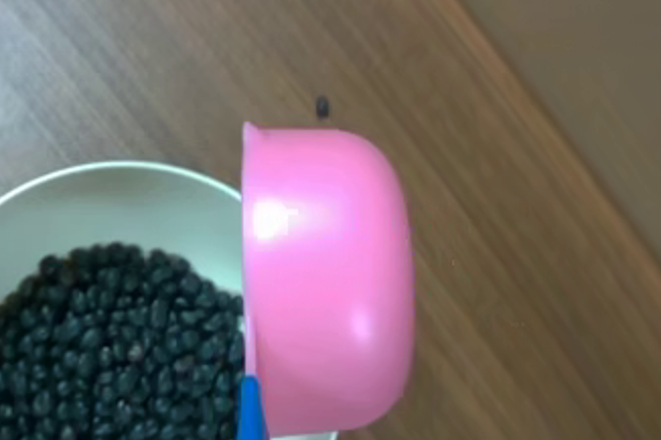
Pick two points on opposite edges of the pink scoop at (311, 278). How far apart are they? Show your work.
Physical size ≈ 3.3 cm
Edge pixels: (244, 280), (412, 276)
Size in pixels = sqrt((412 - 244)^2 + (280 - 276)^2) = 168 px
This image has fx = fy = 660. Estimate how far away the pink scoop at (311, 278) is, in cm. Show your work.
Depth = focal length * physical size / size in pixels = 660 * 3.3 / 168 = 13.0 cm
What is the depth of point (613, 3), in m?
0.36
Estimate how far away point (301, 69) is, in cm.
40.7
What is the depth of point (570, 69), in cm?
41.3
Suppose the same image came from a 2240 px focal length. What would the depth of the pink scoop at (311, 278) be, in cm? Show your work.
Depth = focal length * physical size / size in pixels = 2240 * 3.3 / 168 = 44.0 cm
